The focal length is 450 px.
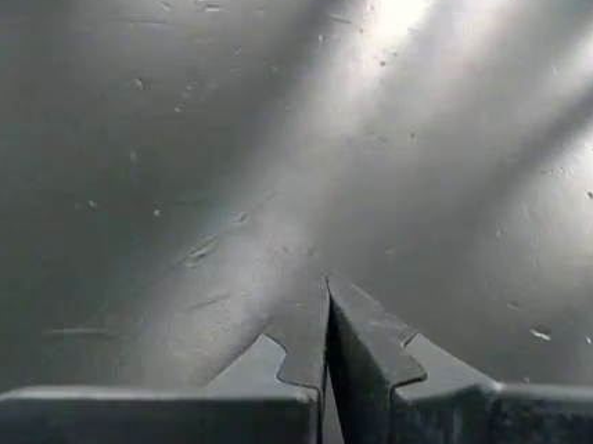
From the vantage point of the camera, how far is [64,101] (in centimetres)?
12.1

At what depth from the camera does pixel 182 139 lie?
0.423 ft

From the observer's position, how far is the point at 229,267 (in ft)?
0.376

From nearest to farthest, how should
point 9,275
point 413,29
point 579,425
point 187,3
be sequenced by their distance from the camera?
point 579,425, point 9,275, point 187,3, point 413,29

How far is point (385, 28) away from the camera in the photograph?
186mm

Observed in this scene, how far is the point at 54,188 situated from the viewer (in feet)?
0.360

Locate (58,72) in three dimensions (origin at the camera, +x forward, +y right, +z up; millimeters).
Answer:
(125, -67, 42)

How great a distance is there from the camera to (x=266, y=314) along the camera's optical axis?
113mm

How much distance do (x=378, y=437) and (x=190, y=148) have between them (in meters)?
0.092

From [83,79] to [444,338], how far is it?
12.7cm

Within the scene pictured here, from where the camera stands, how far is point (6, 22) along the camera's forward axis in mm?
127

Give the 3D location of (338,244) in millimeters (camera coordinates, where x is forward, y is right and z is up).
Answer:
(131, 12, -6)

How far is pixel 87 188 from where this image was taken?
0.369ft

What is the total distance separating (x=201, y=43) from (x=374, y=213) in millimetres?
80

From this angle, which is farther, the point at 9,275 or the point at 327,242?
the point at 327,242

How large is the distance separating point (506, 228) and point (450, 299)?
0.133 feet

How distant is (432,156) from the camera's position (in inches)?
6.33

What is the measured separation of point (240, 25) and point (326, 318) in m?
0.118

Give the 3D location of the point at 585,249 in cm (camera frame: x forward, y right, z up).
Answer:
(16.6, 10.6, -1.0)

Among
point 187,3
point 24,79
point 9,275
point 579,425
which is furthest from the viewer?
point 187,3

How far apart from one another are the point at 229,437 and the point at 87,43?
0.134 meters

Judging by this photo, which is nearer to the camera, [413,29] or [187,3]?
[187,3]

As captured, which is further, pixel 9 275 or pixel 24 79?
pixel 24 79
